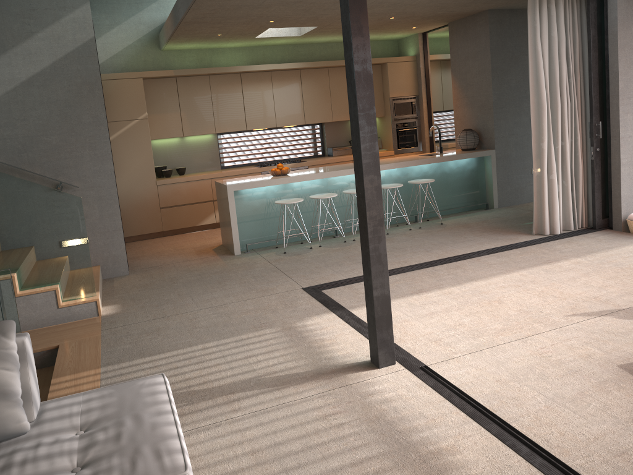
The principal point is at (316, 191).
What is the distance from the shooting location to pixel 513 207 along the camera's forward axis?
831 centimetres

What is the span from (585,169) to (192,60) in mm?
6190

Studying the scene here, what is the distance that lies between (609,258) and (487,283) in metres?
1.40

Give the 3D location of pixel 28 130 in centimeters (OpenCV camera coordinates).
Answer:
(-315, -67, 598)

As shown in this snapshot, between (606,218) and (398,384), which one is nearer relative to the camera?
(398,384)

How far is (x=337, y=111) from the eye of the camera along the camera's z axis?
973 cm

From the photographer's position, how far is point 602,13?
246 inches

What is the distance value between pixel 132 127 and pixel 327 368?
5907 mm

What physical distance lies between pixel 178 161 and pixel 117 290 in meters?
3.69

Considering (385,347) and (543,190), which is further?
(543,190)

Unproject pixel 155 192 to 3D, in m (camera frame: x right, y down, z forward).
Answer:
(-2.51, 0.02, 8.51)

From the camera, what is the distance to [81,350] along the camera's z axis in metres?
4.30

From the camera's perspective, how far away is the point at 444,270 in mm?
5533

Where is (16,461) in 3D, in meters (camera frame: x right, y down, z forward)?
(-1.18, 1.06, 2.14)

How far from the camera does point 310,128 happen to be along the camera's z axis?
10.1 metres

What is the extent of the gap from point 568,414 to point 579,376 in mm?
435

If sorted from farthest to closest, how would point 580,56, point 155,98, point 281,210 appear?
point 155,98 → point 281,210 → point 580,56

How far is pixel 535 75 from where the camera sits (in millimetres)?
6283

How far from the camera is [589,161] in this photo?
21.5 ft

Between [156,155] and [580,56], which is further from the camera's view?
[156,155]

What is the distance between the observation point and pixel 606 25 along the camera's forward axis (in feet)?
20.4

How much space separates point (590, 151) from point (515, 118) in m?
1.93

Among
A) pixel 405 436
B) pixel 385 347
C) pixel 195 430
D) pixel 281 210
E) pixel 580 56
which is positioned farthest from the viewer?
pixel 281 210
